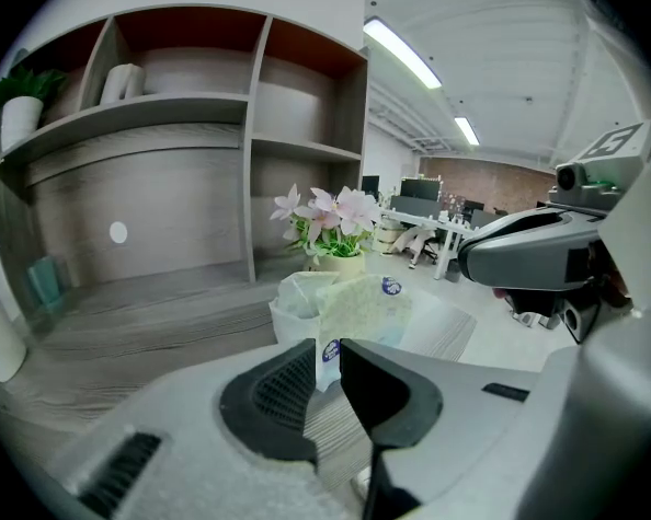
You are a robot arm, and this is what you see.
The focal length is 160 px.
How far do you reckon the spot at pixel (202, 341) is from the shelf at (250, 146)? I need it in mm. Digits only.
300
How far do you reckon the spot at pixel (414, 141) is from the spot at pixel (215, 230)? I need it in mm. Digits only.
5087
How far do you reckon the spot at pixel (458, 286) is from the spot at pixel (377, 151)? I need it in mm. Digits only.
3337
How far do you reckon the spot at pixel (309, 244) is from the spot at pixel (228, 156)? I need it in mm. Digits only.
291
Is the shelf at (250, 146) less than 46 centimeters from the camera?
yes
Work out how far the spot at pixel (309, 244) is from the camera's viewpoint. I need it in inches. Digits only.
9.5
